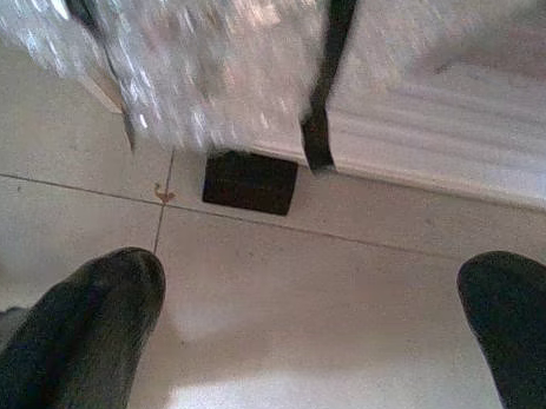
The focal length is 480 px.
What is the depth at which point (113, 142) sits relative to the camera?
63.9cm

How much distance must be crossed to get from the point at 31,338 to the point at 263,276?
23.83 inches

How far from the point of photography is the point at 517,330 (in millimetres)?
84

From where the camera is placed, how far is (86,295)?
0.075 metres

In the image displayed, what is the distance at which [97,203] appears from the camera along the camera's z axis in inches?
25.12

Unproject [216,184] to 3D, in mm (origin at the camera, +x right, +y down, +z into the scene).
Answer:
(-74, -25, 622)

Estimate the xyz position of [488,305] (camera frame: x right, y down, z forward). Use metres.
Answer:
(0.043, 0.020, 0.094)

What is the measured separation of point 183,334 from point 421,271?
1.148ft

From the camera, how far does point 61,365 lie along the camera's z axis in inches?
2.47

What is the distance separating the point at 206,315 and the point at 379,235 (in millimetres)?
267

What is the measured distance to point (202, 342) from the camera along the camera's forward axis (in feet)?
2.138

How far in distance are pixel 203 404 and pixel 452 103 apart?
1.672 ft

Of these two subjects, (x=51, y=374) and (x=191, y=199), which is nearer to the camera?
(x=51, y=374)

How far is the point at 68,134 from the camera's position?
634mm

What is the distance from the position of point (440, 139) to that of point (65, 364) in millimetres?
572

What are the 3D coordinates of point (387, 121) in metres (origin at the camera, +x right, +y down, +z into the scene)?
(0.136, -0.097, 0.570)

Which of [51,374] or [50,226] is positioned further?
[50,226]

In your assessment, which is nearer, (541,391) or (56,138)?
(541,391)

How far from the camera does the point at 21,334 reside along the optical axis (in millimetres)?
66

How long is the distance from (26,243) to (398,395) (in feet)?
1.848

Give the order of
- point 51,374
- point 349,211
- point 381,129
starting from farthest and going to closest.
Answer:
point 349,211 > point 381,129 > point 51,374

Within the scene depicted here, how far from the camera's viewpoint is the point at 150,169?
2.112 feet

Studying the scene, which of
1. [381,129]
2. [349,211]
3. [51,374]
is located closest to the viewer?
[51,374]
